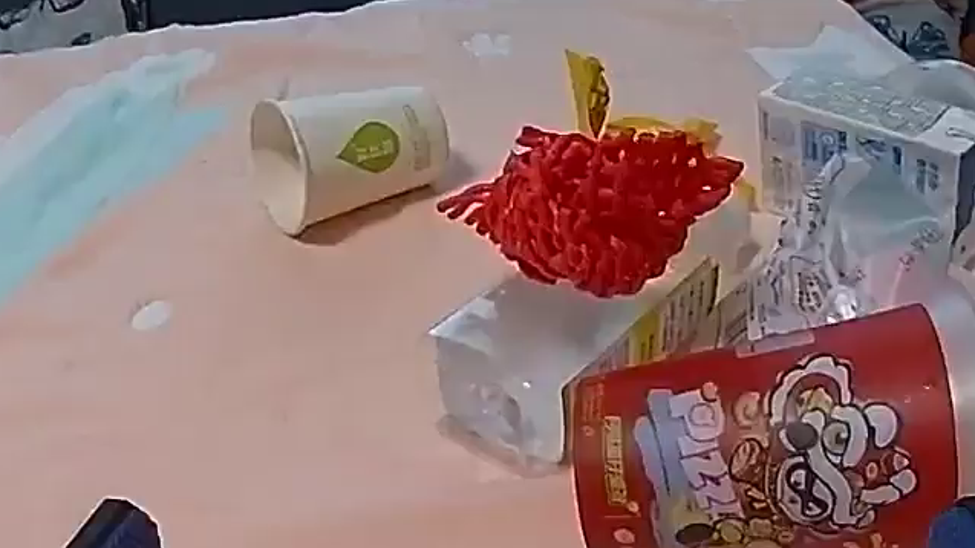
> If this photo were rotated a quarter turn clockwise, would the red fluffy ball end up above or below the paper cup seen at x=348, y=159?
below
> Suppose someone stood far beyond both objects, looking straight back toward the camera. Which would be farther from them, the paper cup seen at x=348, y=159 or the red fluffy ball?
the red fluffy ball
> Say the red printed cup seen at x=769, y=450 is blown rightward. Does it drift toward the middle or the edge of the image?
the edge
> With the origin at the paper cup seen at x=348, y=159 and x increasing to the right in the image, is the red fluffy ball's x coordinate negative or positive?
positive
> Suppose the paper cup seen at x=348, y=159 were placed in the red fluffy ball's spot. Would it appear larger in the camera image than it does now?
yes
